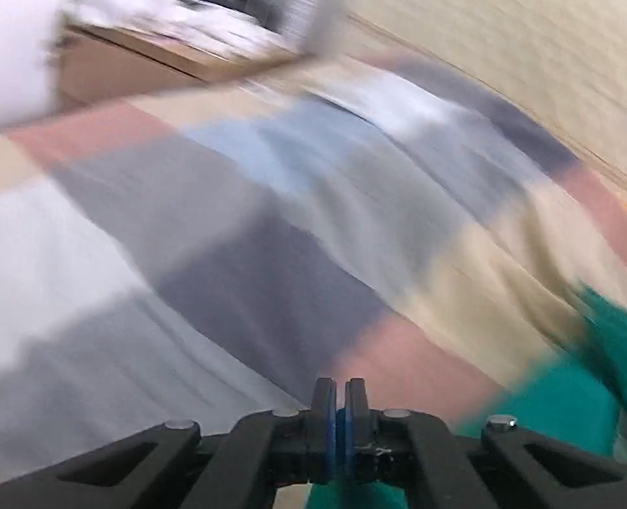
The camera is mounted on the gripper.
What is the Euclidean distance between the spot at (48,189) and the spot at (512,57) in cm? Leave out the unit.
83.5
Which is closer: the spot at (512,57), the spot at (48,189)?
spot at (48,189)
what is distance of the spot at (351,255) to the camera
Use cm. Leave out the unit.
47.2
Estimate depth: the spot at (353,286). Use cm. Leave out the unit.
44.3
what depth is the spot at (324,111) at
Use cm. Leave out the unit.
66.4
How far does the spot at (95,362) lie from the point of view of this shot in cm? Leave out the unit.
27.7
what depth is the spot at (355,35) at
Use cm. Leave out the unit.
95.1
